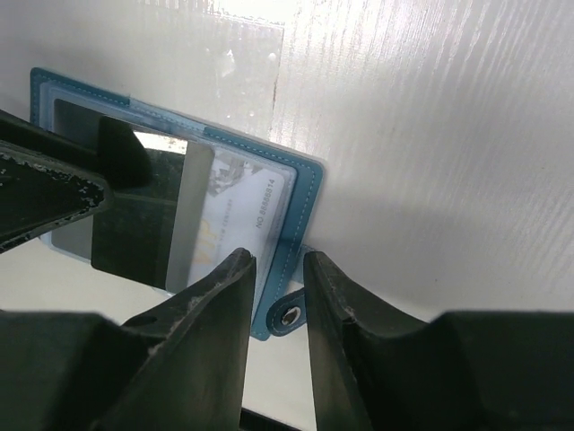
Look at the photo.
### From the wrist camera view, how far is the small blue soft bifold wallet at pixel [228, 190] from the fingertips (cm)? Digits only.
4.1

